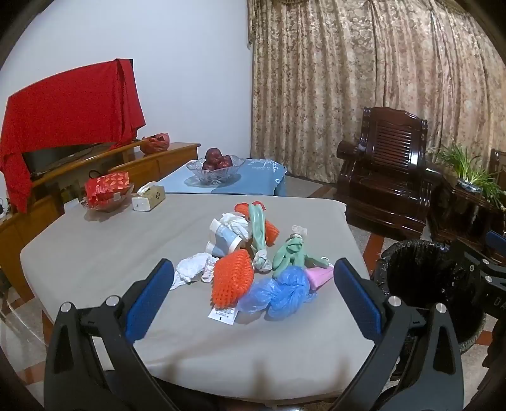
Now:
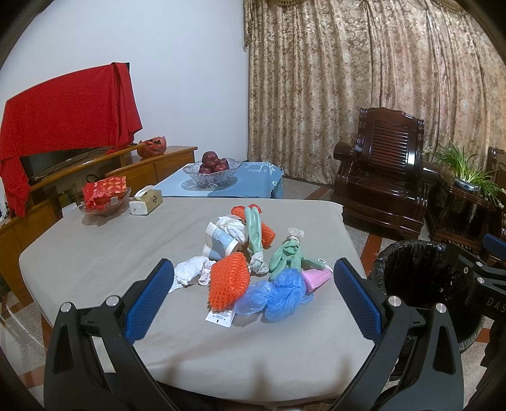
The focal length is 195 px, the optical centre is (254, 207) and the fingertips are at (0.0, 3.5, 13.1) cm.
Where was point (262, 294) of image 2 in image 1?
[266, 291]
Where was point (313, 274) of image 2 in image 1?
[317, 273]
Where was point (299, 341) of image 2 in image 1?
[301, 339]
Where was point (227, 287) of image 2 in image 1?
[231, 284]
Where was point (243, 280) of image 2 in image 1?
[246, 277]
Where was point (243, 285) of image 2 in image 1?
[247, 282]
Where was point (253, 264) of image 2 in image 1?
[257, 262]
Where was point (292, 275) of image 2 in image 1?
[296, 273]
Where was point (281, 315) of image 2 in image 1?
[285, 313]
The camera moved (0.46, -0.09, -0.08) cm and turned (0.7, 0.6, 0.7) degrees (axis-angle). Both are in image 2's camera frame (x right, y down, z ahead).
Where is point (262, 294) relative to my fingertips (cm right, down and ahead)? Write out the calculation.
Same point in image 1: (266, 291)
Lens distortion: small
Corrected for the turn = (266, 291) rotated by (-0.7, -0.6, -0.7) degrees = (265, 294)
Parallax in x = 265 − 262 = 3 px, too small to triangulate
Depth ≈ 28.9 cm
Right of the camera ≈ 1.3 cm
Down from the camera ≈ 13.8 cm
From the fingertips = (right, down, depth) − fingertips = (1.3, 13.8, 28.9) − (0.0, 3.5, 13.1) = (1.3, 10.3, 15.8) cm
Would closing now pinch that exact spot? no
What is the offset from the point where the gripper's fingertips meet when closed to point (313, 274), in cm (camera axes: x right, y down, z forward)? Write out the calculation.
Same point in image 1: (317, 273)
Lens distortion: small
Corrected for the turn = (317, 273) rotated by (-0.7, -0.6, -0.7) degrees = (316, 275)
Parallax in x = 316 − 313 = 3 px, too small to triangulate
Depth ≈ 33.0 cm
Right of the camera ≈ 10.8 cm
Down from the camera ≈ 12.3 cm
From the fingertips = (right, down, depth) − fingertips = (10.8, 12.3, 33.0) − (0.0, 3.5, 13.1) = (10.8, 8.8, 19.9) cm
Would closing now pinch that exact spot? no
